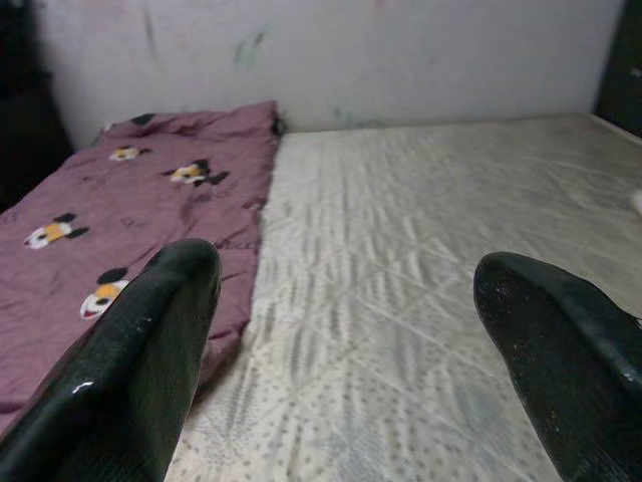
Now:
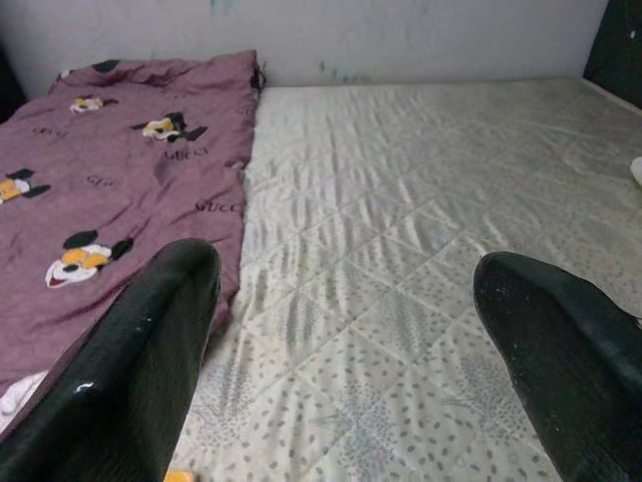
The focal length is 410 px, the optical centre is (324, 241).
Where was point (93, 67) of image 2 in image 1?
[132, 121]
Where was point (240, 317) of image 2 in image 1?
[249, 346]
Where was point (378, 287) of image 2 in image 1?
[379, 319]
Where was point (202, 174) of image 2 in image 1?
[222, 215]
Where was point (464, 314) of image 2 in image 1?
[460, 345]
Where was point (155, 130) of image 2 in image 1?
[183, 175]
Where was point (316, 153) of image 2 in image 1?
[328, 193]
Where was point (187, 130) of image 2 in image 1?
[211, 175]
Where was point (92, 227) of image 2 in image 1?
[123, 264]
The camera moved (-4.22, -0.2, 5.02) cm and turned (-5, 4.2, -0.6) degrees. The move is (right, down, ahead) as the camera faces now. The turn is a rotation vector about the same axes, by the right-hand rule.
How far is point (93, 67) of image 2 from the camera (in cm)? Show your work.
In image 1: (132, 121)
Lens distortion: small
With the camera's turn undone = (132, 121) rotated by (5, -4.2, 0.6) degrees = (89, 73)
Shift in y = 73 - 67 = 6 px, too small to triangulate
Depth ≈ 125.8 cm
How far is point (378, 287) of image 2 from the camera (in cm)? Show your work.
In image 1: (379, 319)
Lens distortion: small
With the camera's turn undone = (379, 319) rotated by (5, -4.2, 0.6) degrees = (348, 282)
Shift in x = 348 - 378 = -30 px
Pixels from centre = 348 - 324 = 24 px
Depth = (focal length · move right - pixels from centre · move ahead) / shift = (410 · (-4.22) - 24 · 5.02) / (-30) = (-1730.2 - 120.48) / (-30) = -1850.68 / (-30) = 61.7 cm
